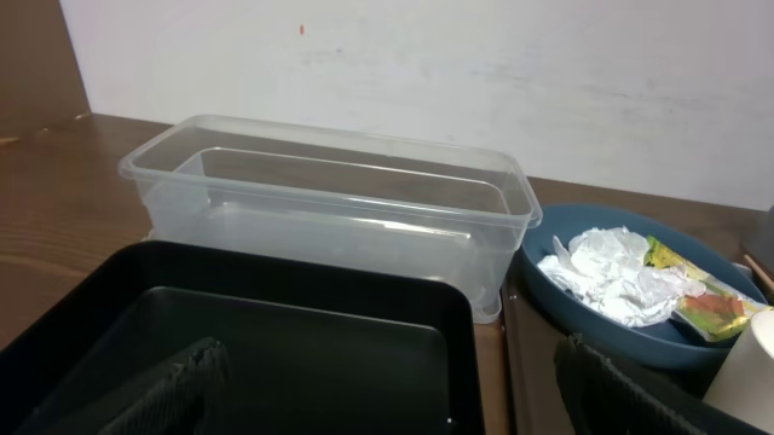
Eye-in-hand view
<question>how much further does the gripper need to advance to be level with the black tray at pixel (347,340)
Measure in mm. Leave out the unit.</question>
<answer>157</answer>
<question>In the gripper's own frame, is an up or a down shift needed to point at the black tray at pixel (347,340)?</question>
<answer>down</answer>
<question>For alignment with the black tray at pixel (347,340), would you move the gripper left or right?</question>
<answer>left</answer>
